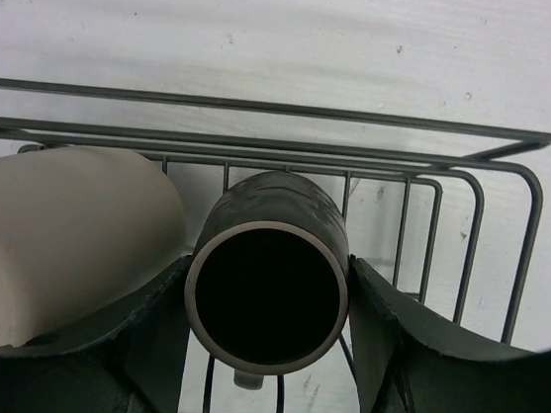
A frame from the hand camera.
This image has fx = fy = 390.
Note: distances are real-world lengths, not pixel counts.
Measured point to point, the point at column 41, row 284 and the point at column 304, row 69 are 0.16 m apart.
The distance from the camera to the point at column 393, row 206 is 0.21 m.
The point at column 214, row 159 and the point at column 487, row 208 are 0.15 m apart.
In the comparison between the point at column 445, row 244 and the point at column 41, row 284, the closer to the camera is the point at column 41, row 284.
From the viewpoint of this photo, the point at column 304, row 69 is 0.20 m away.
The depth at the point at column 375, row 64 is 0.20 m.
